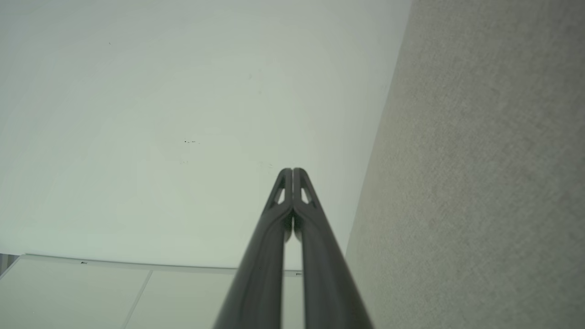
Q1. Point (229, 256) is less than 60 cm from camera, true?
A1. no

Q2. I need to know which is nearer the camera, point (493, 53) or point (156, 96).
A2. point (493, 53)

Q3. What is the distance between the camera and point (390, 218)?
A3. 32.8 cm

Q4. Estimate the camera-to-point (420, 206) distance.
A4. 24.9 cm

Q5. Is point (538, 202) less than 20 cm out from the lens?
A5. yes

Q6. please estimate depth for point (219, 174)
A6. 71.3 cm

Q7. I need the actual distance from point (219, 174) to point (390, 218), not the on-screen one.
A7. 54.2 cm

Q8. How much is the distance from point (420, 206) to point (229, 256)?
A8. 85.9 cm

